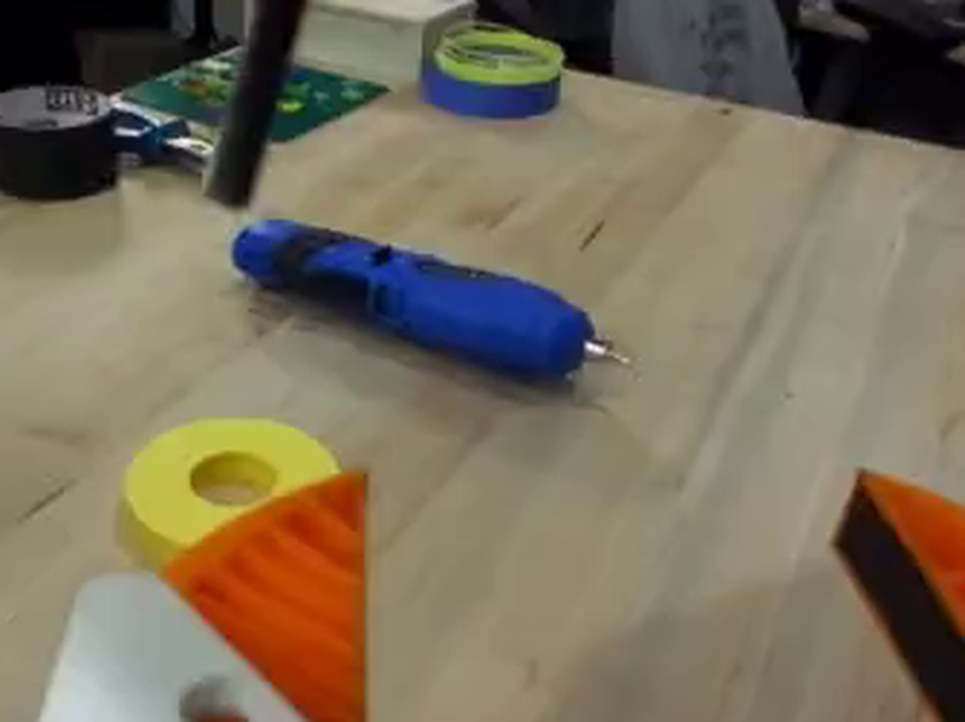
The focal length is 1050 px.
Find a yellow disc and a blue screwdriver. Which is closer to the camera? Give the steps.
Yellow disc: pixel (226, 475), depth ≈ 45.1 cm
Blue screwdriver: pixel (423, 296), depth ≈ 53.4 cm
Depths: 45.1 < 53.4
Closer: yellow disc
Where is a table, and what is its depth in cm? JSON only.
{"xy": [798, 296], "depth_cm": 62.5}
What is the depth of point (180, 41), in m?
1.920
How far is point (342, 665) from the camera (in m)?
0.142
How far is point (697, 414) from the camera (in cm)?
51.6
